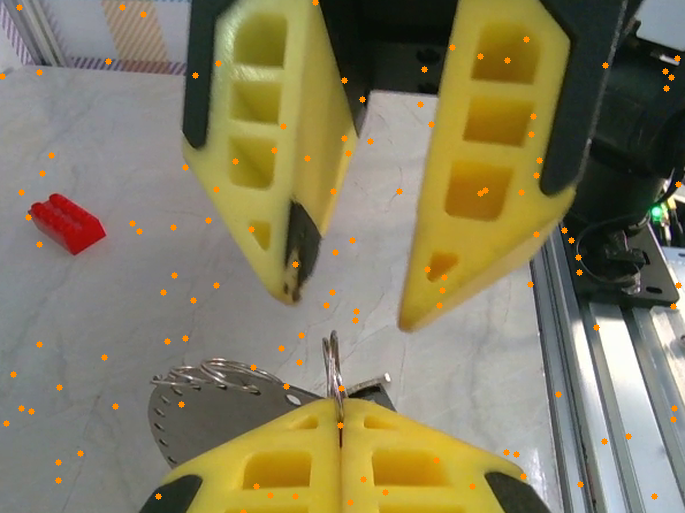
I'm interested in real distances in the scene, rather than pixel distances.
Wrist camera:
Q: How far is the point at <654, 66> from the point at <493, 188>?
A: 29.1 centimeters
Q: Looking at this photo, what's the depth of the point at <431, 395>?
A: 28.3 centimeters
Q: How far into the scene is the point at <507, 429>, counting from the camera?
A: 26.7 centimeters
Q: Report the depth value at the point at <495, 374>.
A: 29.3 centimeters
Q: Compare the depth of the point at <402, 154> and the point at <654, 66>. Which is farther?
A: the point at <402, 154>
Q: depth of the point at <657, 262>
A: 35.2 centimeters
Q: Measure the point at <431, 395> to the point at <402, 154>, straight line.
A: 27.8 centimeters
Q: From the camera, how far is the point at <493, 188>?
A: 8.1 centimeters
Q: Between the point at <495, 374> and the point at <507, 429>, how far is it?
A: 3.7 centimeters
